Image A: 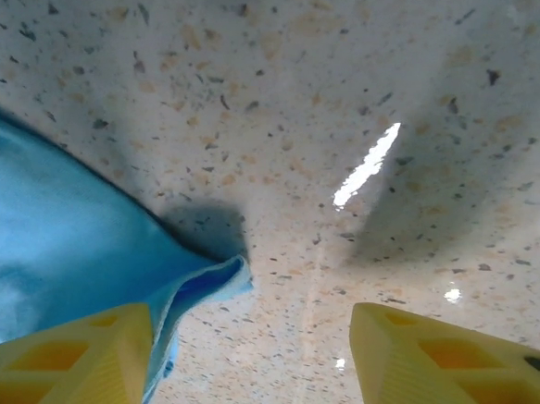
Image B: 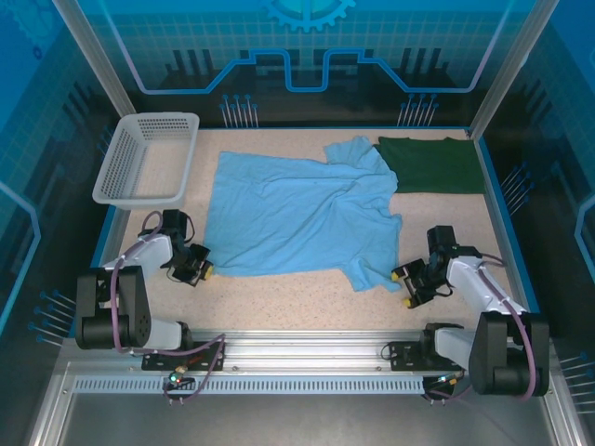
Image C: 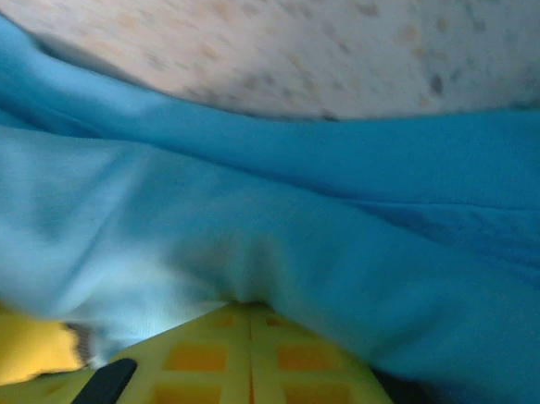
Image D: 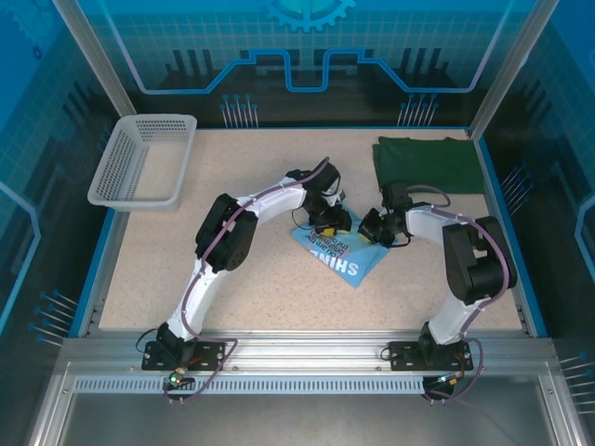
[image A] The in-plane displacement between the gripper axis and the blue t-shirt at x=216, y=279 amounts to 0.4 inches left and 0.0 inches up.
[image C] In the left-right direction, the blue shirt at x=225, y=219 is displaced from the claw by 0.2 inches left.
